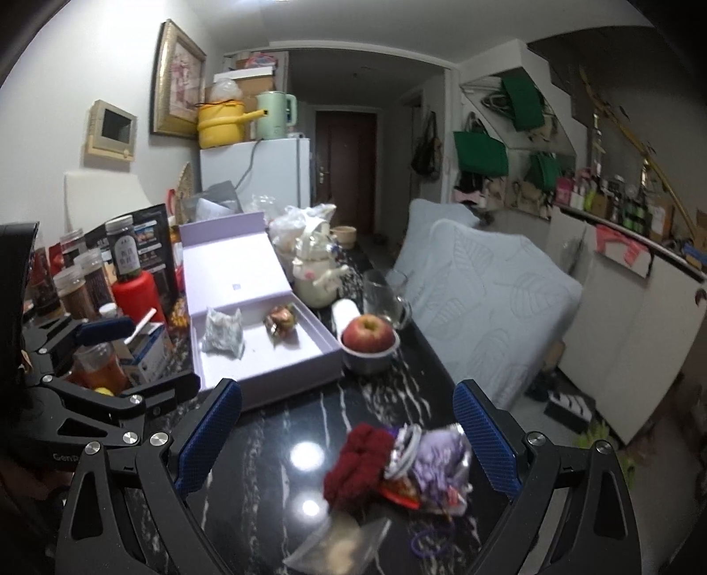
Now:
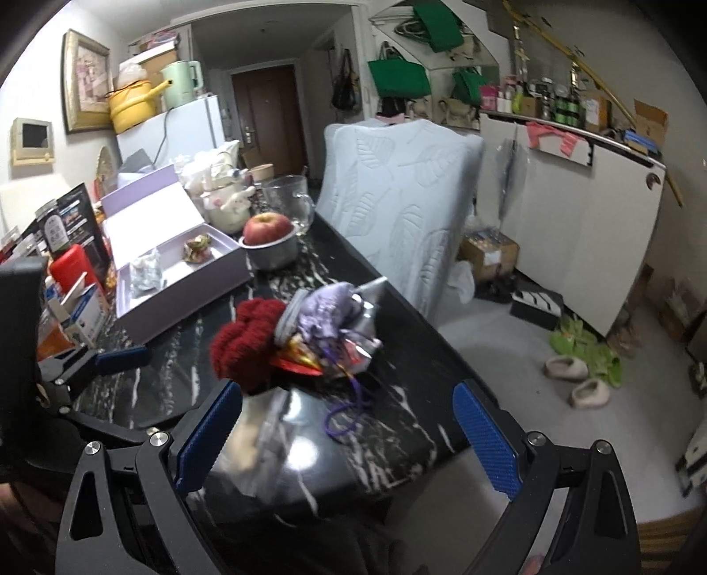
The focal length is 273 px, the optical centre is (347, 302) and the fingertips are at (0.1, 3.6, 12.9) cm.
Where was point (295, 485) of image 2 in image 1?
out of view
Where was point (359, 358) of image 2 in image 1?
[457, 502]
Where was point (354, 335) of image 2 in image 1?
[455, 482]
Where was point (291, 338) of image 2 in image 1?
[400, 475]
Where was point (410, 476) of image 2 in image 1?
out of view
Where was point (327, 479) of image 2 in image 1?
out of view
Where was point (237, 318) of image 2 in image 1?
[350, 447]
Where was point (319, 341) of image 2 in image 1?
[431, 490]
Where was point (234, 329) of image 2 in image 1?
[352, 463]
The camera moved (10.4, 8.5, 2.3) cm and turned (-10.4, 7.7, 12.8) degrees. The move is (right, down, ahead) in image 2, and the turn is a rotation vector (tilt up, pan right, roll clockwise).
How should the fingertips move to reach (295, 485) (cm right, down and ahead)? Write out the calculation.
Match in image 1: out of view, so can't triangulate
Estimated depth ~ 17.4 cm
Right of the camera ~ -4.0 cm
Down from the camera ~ 14.2 cm
Offset = (right, down, depth) - fingertips = (-4.0, 14.2, 17.4) - (0.1, 3.6, 12.9) = (-4.1, 10.6, 4.5) cm
Between the fingers? no
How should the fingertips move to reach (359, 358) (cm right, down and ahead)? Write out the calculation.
Match in image 1: (457, 502)
Lens distortion: too large to triangulate
Estimated depth ~ 21.7 cm
Right of the camera = (x - centre x) * depth / focal length = (359 - 347) * 21.7 / 273 = 1.0 cm
Down from the camera = (y - centre y) * depth / focal length = (358 - 302) * 21.7 / 273 = 4.5 cm
Offset = (right, down, depth) - fingertips = (1.0, 4.5, 21.7) - (0.1, 3.6, 12.9) = (0.9, 0.9, 8.8) cm
Between the fingers? no
